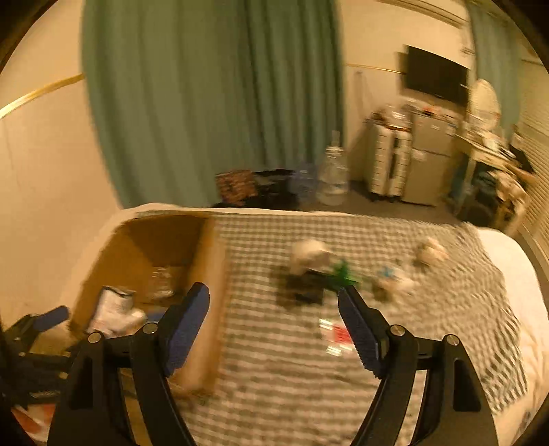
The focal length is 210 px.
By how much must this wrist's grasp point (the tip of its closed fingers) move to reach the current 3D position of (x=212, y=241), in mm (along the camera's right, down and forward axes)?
(-91, -19, 164)

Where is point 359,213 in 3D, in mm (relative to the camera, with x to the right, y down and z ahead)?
(620, -108, 1456)

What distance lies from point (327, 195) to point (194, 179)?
3.022 feet

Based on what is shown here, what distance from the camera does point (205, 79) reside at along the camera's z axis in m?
1.026

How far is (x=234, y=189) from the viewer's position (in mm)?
1547

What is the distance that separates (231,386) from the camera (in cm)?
23.4

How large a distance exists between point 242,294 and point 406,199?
164.4 centimetres

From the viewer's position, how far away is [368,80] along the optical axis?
1289mm

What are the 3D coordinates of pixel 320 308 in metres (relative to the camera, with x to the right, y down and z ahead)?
(0.076, 0.133, 0.326)

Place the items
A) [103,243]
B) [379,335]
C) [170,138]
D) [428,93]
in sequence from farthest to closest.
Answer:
[428,93], [170,138], [103,243], [379,335]

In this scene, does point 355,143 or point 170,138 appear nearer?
point 170,138

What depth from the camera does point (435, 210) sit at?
1417 mm

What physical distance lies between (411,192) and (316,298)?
61.36 inches

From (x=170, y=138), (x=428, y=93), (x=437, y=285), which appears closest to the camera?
(x=437, y=285)

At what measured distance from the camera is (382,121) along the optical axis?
129.0cm

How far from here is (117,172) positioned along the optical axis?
646mm

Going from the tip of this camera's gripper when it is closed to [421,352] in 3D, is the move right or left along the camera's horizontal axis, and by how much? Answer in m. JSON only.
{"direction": "right", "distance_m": 0.059}

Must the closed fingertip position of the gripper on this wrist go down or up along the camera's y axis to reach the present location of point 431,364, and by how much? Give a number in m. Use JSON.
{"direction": "down", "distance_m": 0.020}

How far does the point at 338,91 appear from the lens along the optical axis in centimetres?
143.4

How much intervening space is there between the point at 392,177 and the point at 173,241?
1562mm

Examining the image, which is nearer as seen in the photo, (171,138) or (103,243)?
(103,243)

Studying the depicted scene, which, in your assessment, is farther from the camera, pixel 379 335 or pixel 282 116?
pixel 282 116

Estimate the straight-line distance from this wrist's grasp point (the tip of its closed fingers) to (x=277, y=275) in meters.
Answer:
0.263

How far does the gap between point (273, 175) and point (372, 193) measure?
950 millimetres

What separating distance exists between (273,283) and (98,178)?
0.630 metres

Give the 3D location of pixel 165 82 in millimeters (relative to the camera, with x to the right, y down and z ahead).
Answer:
(-517, -689, 713)

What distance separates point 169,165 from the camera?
2.917ft
